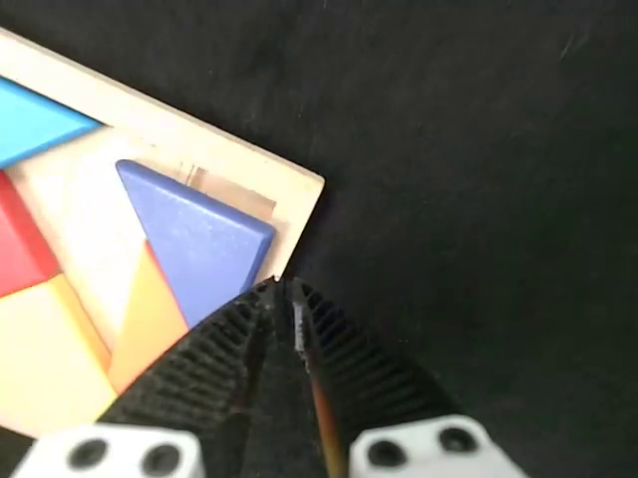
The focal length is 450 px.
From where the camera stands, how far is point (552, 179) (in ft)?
0.426

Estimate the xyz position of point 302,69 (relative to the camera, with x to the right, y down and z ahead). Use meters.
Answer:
(-0.003, -0.043, 0.119)

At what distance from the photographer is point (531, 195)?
13.1 centimetres

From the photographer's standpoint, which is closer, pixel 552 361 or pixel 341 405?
pixel 341 405

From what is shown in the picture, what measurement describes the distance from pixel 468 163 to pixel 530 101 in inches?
0.89

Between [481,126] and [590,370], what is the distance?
0.302ft

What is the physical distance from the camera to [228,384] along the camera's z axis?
0.090 meters

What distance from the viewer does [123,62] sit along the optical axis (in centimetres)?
11.8

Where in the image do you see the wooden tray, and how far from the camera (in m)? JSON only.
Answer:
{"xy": [213, 156], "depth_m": 0.121}

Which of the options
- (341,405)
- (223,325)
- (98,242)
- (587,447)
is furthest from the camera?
(587,447)

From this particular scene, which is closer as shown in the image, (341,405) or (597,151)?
(341,405)

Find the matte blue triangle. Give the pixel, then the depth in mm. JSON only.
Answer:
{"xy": [199, 240], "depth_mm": 126}

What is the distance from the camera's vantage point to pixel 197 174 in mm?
126

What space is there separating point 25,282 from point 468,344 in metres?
0.135

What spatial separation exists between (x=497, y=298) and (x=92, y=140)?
12.7 cm

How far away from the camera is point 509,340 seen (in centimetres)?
14.7

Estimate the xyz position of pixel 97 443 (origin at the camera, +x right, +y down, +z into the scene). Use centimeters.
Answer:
(-3.6, 3.5, 7.5)

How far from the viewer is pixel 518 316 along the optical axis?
14.4cm

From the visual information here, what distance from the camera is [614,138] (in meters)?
0.127
